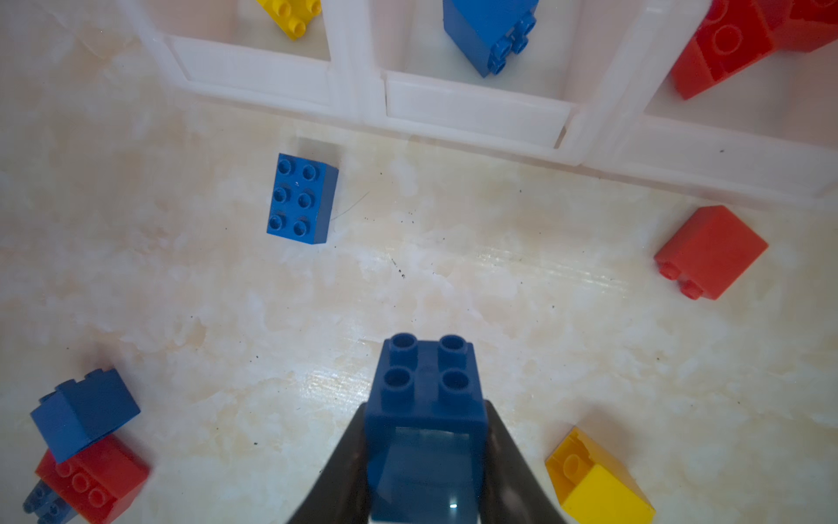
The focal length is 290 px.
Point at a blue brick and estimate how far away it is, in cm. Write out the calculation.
Position in the image: (426, 421)
Edge pixels: (365, 426), (487, 430)
Apparent size = √((487 - 365)² + (430 - 426)²) = 122 px
True size ≈ 3.1 cm
Depth = focal length × true size / apparent size = 290 × 3.1 / 122 = 7.4 cm
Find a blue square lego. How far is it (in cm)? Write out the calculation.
Position in the image: (307, 179)
Edge pixels: (295, 239), (309, 160)
Apparent size = √((309 - 295)² + (239 - 160)²) = 80 px
True size ≈ 4.6 cm
Depth = focal length × true size / apparent size = 290 × 4.6 / 80 = 16.7 cm
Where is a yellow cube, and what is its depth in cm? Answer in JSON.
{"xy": [598, 492], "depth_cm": 15.9}
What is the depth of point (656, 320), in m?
0.180
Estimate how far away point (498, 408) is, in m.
0.194
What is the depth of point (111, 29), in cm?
21.1
